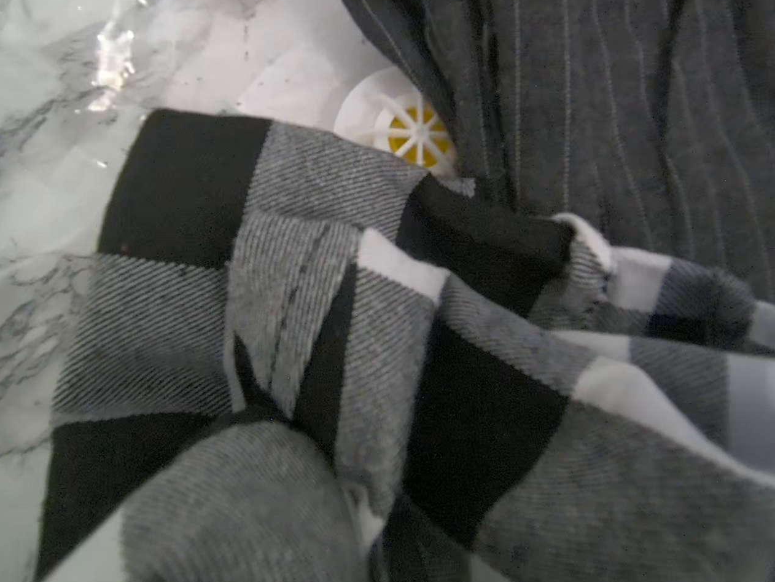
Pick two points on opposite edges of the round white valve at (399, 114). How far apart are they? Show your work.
True span: about 3.6 cm
Edges: (349, 94), (447, 133)
Span in pixels = sqrt((447 - 349)^2 + (133 - 94)^2) = 105 px
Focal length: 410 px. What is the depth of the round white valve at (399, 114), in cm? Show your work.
Distance from the camera = focal length * true span / span in pixels = 410 * 3.6 / 105 = 14.1 cm
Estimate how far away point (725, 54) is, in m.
0.14
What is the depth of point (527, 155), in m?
0.12
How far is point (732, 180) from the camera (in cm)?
12.4
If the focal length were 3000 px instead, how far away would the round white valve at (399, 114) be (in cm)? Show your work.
Distance from the camera = focal length * true span / span in pixels = 3000 * 3.6 / 105 = 102.9 cm
